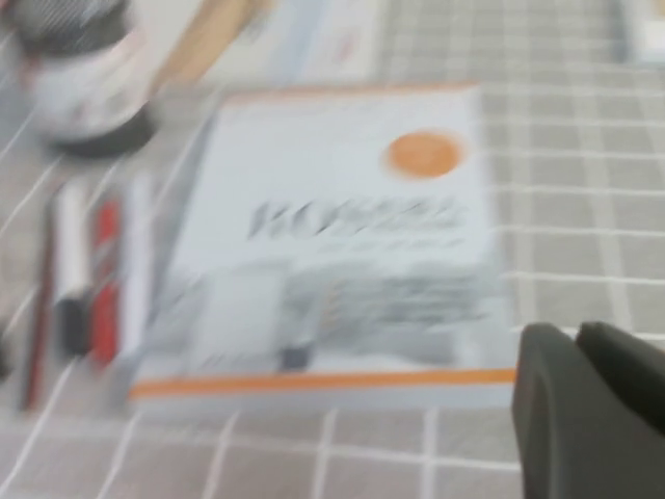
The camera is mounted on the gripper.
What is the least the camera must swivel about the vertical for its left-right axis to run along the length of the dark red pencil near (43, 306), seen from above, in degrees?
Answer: About 78 degrees
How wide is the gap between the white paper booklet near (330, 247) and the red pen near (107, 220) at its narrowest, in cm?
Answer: About 2.2 cm
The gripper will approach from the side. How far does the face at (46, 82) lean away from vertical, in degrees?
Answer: About 2 degrees
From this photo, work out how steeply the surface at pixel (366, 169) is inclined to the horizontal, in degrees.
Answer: About 0 degrees
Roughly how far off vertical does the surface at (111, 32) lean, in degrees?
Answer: About 5 degrees
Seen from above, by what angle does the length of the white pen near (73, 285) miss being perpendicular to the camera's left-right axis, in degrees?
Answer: About 12 degrees
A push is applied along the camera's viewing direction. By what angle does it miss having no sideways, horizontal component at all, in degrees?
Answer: About 46 degrees
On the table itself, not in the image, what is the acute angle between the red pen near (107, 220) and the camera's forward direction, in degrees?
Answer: About 10 degrees
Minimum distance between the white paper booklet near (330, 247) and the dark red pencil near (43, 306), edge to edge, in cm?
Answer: About 5.7 cm
